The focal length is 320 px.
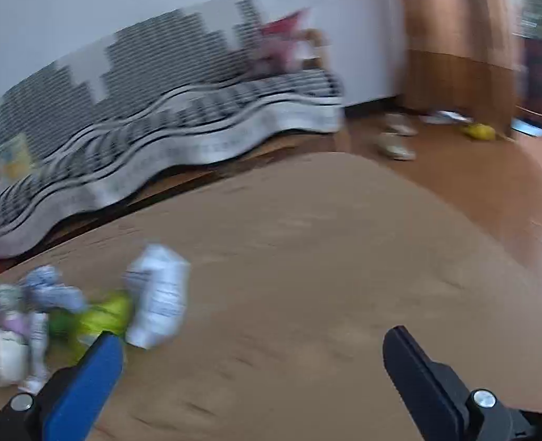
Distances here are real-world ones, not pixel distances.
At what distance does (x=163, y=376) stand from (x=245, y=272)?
0.476 ft

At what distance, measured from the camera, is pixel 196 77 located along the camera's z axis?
55.07 inches

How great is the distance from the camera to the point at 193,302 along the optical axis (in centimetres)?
33.0

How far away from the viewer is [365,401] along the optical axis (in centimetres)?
20.2

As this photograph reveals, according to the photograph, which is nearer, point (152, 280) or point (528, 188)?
point (152, 280)

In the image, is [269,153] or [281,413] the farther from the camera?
[269,153]

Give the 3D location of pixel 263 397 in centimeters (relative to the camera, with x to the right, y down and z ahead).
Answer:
(-0.4, 13.6, 22.4)

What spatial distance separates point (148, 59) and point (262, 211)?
1.304 meters

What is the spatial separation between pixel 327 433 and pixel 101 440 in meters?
0.193

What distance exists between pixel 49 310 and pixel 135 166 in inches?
28.71

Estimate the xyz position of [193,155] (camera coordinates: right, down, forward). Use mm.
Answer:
(-250, -215, 1019)

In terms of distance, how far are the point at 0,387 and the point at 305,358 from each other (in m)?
0.381

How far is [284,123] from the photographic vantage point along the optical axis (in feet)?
3.577

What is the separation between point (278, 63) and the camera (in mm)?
1140

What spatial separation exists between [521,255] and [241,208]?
0.946m

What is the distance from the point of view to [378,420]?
0.186m

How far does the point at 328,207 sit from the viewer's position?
42.3 cm

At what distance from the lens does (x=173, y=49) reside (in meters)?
1.357

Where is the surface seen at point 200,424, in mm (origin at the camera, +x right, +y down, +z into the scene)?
(-54, 158, 211)

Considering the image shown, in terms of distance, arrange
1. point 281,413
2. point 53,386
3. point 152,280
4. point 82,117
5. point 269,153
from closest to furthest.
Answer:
1. point 53,386
2. point 281,413
3. point 152,280
4. point 269,153
5. point 82,117

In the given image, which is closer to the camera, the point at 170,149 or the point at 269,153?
the point at 170,149

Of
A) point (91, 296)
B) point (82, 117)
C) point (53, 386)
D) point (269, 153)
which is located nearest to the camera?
point (53, 386)

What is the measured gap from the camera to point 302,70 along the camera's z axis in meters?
1.118
